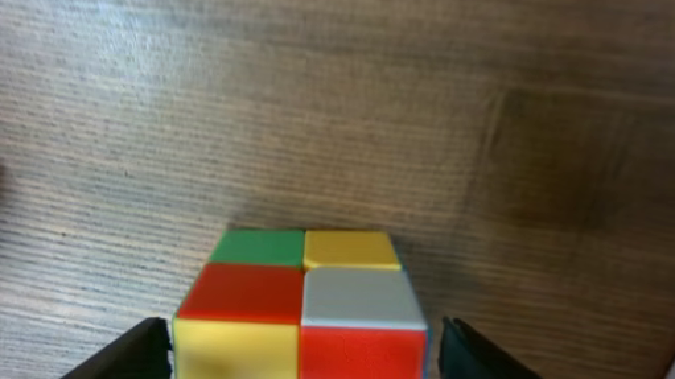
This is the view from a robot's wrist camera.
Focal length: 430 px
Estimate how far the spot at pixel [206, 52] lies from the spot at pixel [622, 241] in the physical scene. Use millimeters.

About 134 mm apart.

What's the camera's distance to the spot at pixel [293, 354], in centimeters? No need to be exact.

Looks like 8 cm.

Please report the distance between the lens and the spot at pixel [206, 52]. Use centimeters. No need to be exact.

12 cm.

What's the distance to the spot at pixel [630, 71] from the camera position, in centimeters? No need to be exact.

The depth is 12 cm.

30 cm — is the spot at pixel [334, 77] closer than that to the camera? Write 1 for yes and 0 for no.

1

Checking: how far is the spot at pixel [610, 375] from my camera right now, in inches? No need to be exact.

Roughly 6 in from the viewpoint.

